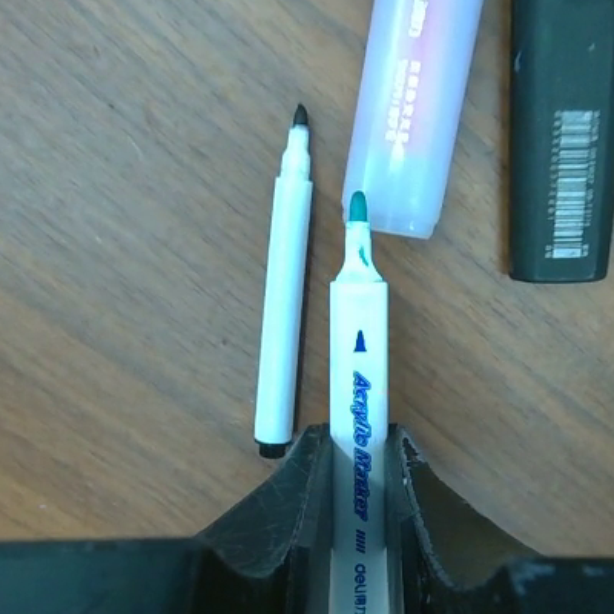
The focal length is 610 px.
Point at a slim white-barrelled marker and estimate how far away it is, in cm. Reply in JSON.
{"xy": [358, 292], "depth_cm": 13.2}
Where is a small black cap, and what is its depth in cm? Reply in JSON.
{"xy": [269, 450], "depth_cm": 15.9}
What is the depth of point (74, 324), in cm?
15.9
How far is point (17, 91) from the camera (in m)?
0.145
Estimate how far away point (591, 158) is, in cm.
13.4
